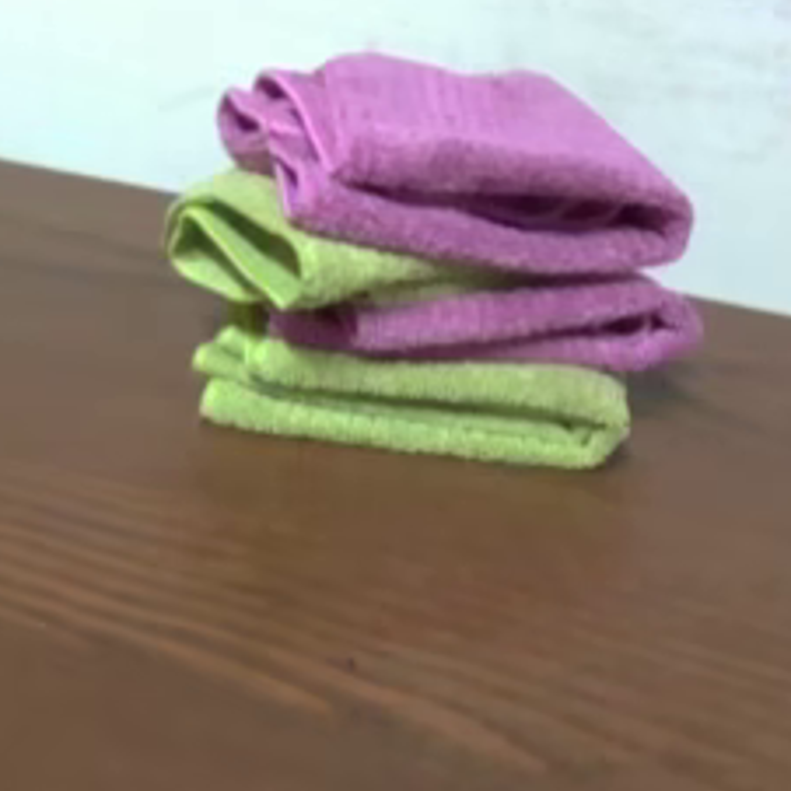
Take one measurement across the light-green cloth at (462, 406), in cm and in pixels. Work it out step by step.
Real size: about 16.4 cm
Edges: (194, 362), (625, 434)
Size in pixels = sqrt((625 - 194)^2 + (434 - 362)^2) = 437 px
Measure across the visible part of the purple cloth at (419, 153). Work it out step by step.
Real size: about 16.7 cm
Edges: (218, 120), (684, 198)
Size in pixels = sqrt((684 - 218)^2 + (198 - 120)^2) = 472 px
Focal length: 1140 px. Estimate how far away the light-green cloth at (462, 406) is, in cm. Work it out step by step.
Distance = focal length * real size / size in pixels = 1140 * 16.4 / 437 = 42.8 cm
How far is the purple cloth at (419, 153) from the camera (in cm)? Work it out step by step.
Distance = focal length * real size / size in pixels = 1140 * 16.7 / 472 = 40.3 cm
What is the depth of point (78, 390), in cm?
45.3
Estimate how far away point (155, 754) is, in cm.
30.4
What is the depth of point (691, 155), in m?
0.60
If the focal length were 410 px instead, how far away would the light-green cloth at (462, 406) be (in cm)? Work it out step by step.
Distance = focal length * real size / size in pixels = 410 * 16.4 / 437 = 15.4 cm
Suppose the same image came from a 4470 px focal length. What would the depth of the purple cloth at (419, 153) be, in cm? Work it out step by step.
Distance = focal length * real size / size in pixels = 4470 * 16.7 / 472 = 158.2 cm
